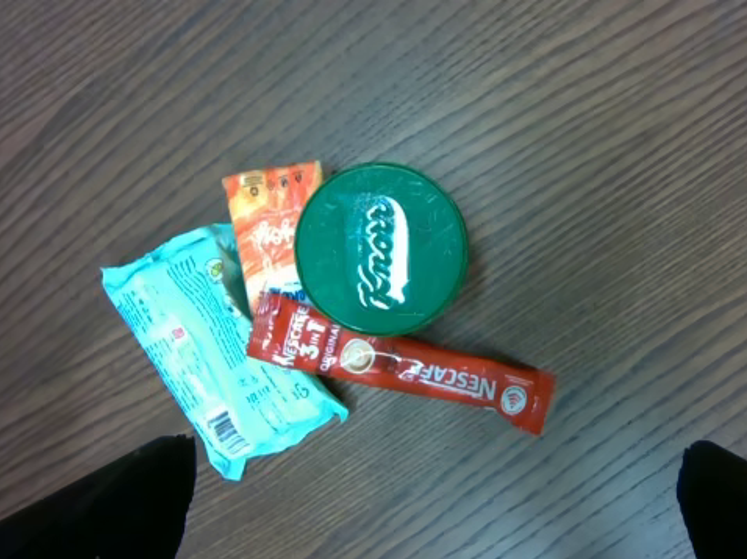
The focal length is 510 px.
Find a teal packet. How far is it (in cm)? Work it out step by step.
Position in the image: (253, 405)
Edge pixels: (162, 246), (285, 447)
Size in the image = sqrt((285 - 162)^2 + (447 - 246)^2) = 236 px
Physical size: about 12.3 cm
Depth = focal length * physical size / size in the image = 510 * 12.3 / 236 = 26.6 cm
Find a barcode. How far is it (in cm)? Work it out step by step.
Position in the image: (230, 439)
Edge pixels: (216, 415), (239, 452)
Size in the image = sqrt((239 - 216)^2 + (452 - 415)^2) = 44 px
Physical size: about 2.3 cm
Depth = focal length * physical size / size in the image = 510 * 2.3 / 44 = 26.7 cm
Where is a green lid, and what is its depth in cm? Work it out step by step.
Position in the image: (378, 239)
Edge pixels: (296, 249), (466, 249)
Size in the image = 466 - 296 = 170 px
Physical size: about 6.5 cm
Depth = focal length * physical size / size in the image = 510 * 6.5 / 170 = 19.5 cm
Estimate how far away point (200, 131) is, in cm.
27.5
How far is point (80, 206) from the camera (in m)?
0.281
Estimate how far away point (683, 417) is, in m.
0.272
